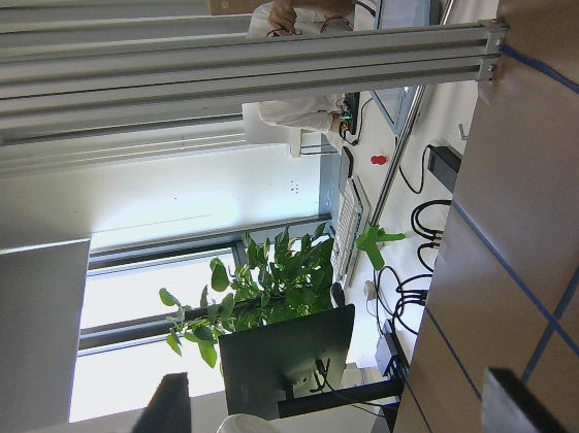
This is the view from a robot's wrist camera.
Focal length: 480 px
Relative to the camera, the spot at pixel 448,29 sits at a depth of 52cm.
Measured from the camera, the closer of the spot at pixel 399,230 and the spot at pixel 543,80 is the spot at pixel 543,80.
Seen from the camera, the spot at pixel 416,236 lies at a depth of 103cm.
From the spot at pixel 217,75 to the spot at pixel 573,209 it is 39cm.
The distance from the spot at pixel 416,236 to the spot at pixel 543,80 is 57cm.
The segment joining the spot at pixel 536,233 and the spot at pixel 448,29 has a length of 25cm.
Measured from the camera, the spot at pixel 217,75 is 49cm away.
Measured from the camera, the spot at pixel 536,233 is 55cm away.
